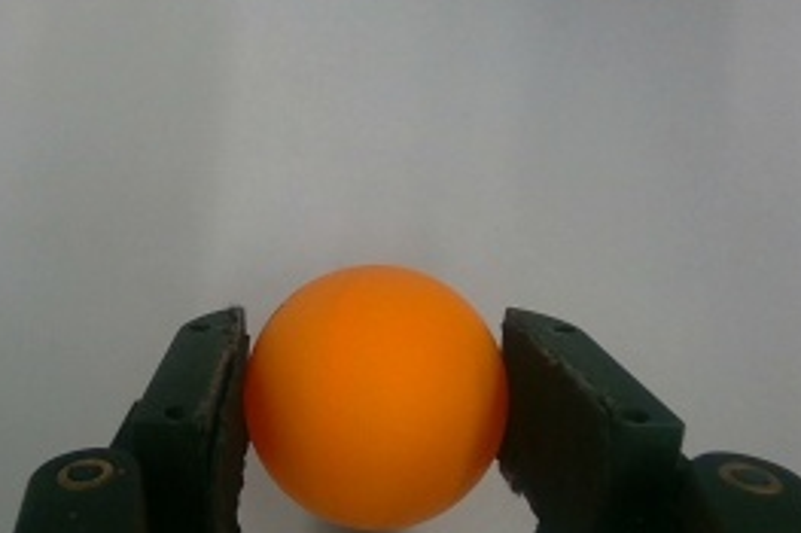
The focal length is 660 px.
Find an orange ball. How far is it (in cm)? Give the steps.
Pixel: (376, 370)
Endpoints: (318, 280), (435, 514)
Span in the image = √((435 − 318)² + (514 − 280)²) = 262 px
Physical span ≈ 3.3 cm
Depth = focal length × physical span ÷ span in the image = 660 × 3.3 ÷ 262 = 8.3 cm
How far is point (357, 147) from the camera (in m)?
0.155
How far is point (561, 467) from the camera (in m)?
0.077
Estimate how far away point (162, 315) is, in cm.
15.1
